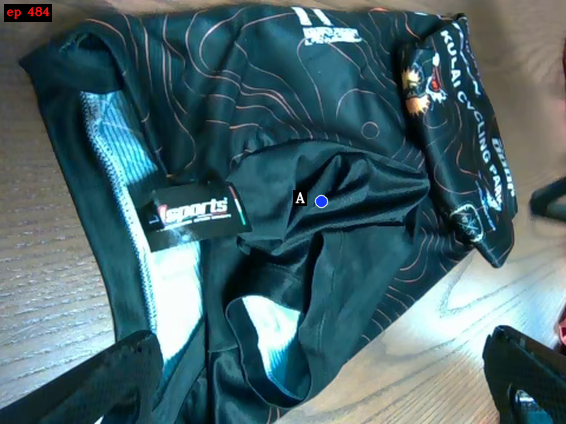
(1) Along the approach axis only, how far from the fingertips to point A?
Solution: approx. 16.1 cm
